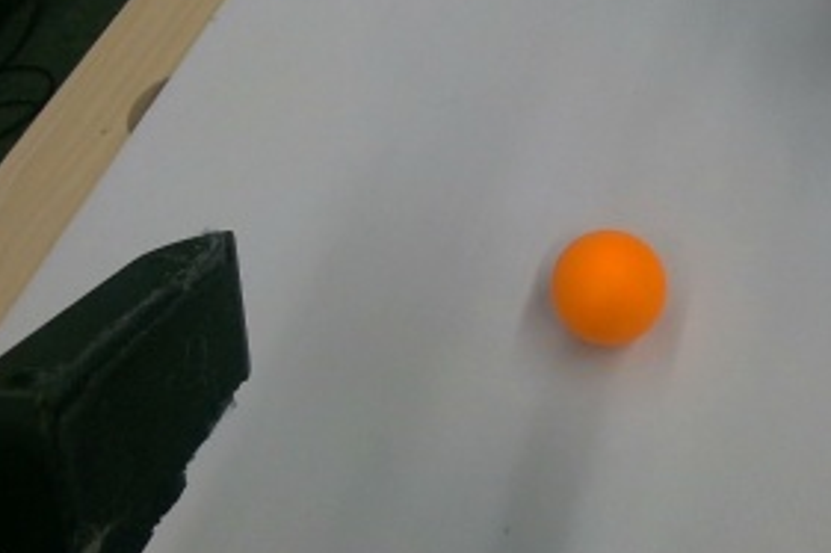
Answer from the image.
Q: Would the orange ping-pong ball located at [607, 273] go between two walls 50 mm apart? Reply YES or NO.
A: YES
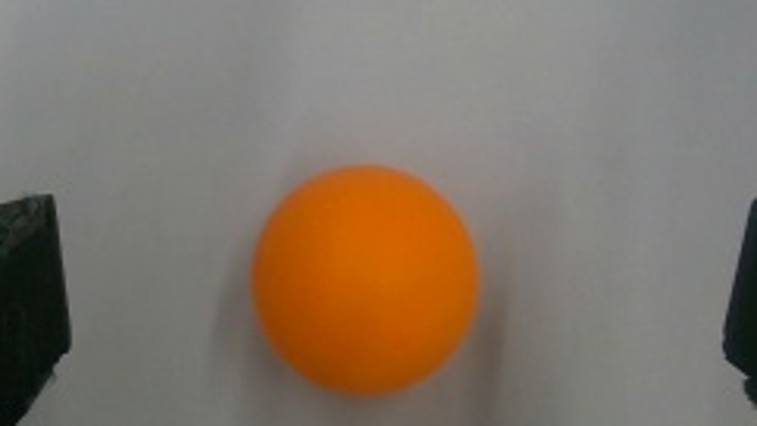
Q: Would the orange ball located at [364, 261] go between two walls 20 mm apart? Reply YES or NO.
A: NO
